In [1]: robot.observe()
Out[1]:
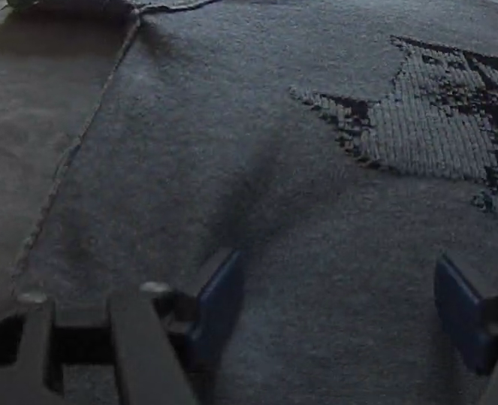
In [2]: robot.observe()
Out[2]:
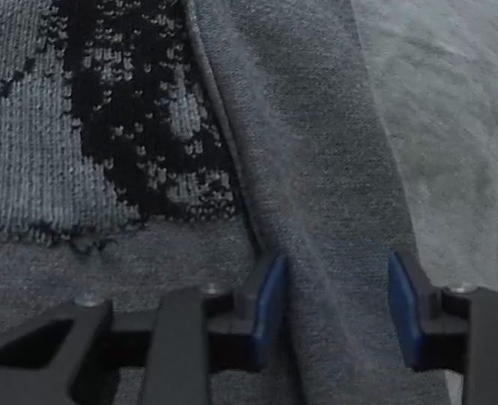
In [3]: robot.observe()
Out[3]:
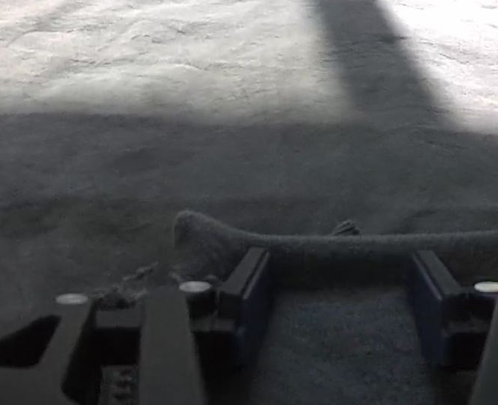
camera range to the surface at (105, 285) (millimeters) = 170
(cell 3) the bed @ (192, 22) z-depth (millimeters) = 331
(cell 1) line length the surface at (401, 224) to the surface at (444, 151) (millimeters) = 51
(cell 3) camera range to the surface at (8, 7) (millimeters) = 329
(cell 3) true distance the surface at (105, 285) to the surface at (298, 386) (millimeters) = 68
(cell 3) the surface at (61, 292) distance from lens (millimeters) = 165
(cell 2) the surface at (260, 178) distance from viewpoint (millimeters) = 173
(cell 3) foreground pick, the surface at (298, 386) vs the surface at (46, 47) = surface at (298, 386)
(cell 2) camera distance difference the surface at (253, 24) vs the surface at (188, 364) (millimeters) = 119
